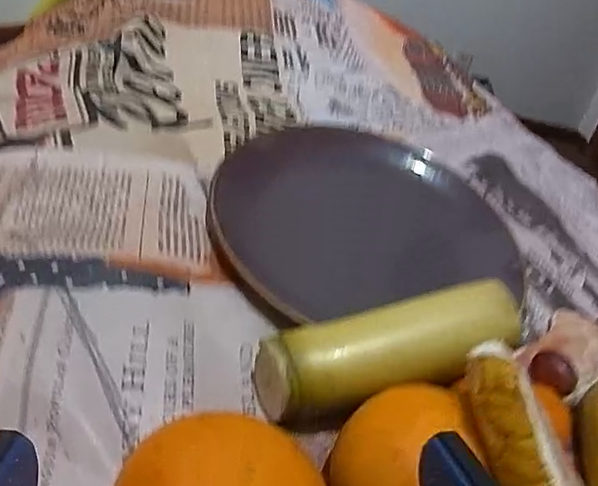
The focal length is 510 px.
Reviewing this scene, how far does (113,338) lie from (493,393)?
5.82 inches

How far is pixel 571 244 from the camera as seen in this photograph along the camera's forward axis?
376 mm

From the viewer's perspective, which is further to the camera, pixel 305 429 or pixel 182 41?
pixel 182 41

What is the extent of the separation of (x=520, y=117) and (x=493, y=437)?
89.90 inches

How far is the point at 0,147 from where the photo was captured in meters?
0.281

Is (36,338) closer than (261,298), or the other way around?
(36,338)

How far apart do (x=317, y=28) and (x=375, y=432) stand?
23.04 inches

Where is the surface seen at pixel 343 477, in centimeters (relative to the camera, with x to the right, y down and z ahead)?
(1.7, 7.8, 15.9)

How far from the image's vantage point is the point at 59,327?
19.2cm

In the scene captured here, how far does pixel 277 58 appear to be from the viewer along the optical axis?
55.5 centimetres

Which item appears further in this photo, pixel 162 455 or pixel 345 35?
pixel 345 35

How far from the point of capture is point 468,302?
20.4 cm

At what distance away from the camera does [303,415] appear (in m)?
0.188

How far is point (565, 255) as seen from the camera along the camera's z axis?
35.1 centimetres

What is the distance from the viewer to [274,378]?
18.8cm

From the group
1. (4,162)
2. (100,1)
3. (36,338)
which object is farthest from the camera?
(100,1)

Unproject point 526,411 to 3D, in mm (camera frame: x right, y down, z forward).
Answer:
(74, 51, 146)

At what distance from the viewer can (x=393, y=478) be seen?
0.491ft

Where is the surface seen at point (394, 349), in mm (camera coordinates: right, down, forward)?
(37, 40, 192)

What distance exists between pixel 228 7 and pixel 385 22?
0.259 metres

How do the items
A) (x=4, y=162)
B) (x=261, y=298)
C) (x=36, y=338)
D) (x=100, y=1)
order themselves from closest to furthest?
(x=36, y=338) < (x=261, y=298) < (x=4, y=162) < (x=100, y=1)

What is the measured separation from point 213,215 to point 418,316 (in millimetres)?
120

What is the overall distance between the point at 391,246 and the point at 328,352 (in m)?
0.126
